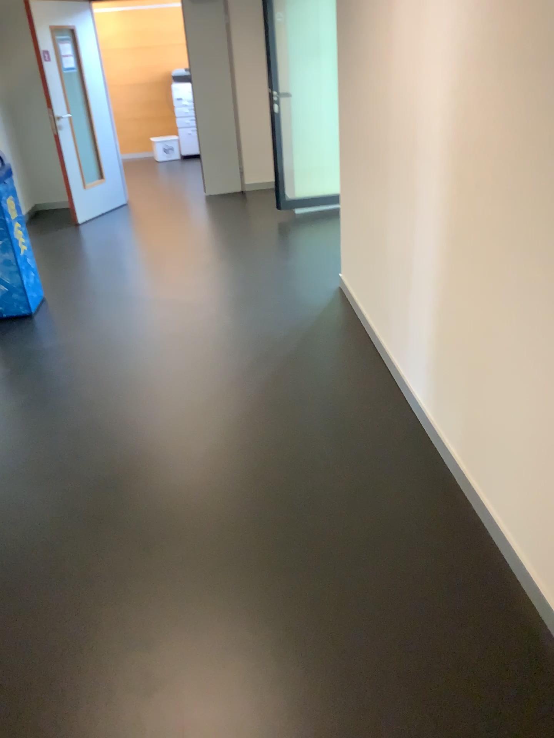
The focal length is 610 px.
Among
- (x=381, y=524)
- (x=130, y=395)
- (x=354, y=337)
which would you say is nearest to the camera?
(x=381, y=524)

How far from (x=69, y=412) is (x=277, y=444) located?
1.06 metres

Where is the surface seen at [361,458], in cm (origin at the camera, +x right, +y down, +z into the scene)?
(33, 37, 247)

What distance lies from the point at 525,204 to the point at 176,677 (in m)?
1.56

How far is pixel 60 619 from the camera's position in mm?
1865

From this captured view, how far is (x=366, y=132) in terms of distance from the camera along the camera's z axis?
3045mm

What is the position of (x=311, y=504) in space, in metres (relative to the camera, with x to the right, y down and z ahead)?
(0.12, 0.51, 2.25)

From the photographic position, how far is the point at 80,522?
2.25m

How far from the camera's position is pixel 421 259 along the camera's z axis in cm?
243

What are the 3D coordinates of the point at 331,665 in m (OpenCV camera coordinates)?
(0.15, 0.81, 1.67)

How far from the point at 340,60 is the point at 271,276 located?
1.47 m

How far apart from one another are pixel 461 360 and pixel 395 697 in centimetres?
109

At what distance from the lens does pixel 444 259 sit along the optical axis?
219 centimetres

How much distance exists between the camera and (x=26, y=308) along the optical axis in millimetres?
3990

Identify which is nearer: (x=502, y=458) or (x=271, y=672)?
(x=271, y=672)

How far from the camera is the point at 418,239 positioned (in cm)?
244

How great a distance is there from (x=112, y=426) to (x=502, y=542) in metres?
1.72

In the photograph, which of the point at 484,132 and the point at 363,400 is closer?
the point at 484,132

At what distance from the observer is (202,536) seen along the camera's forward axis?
214cm

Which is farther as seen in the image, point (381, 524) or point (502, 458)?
point (381, 524)

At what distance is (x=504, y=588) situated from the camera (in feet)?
6.10

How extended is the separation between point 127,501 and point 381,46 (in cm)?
218

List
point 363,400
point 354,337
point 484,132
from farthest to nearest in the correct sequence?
1. point 354,337
2. point 363,400
3. point 484,132
